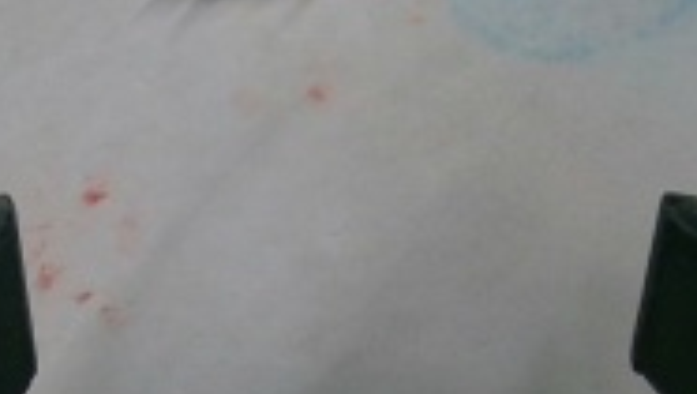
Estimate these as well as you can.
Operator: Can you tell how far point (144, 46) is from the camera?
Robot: 169mm.
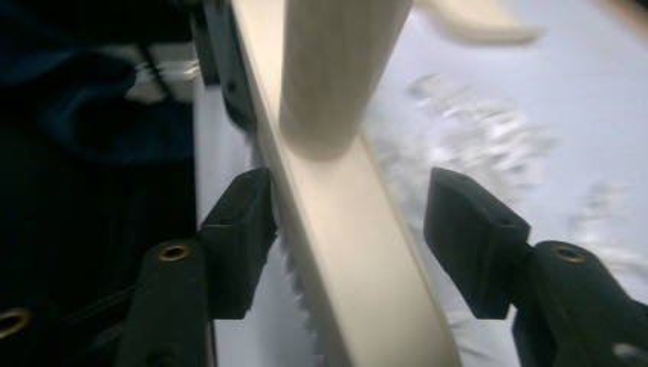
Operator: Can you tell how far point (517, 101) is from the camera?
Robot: 294mm.
